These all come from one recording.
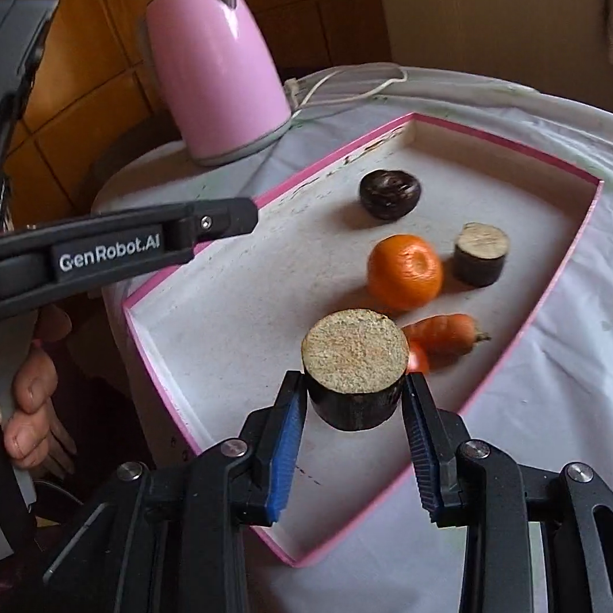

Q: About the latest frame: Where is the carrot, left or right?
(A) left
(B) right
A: B
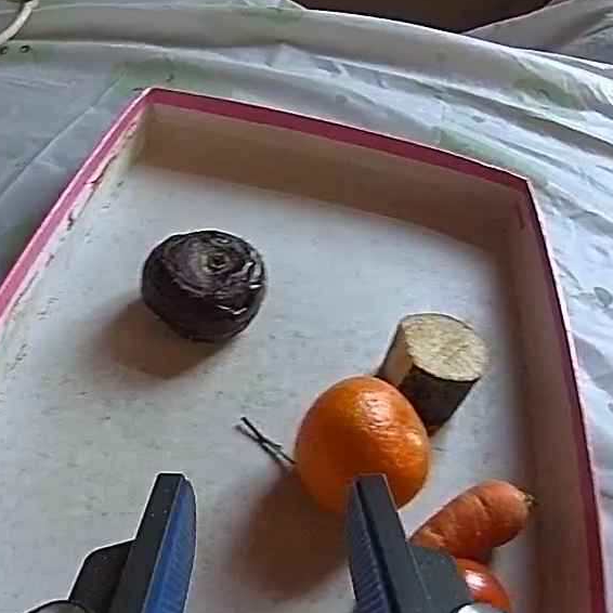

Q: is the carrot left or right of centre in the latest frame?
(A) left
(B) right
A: B
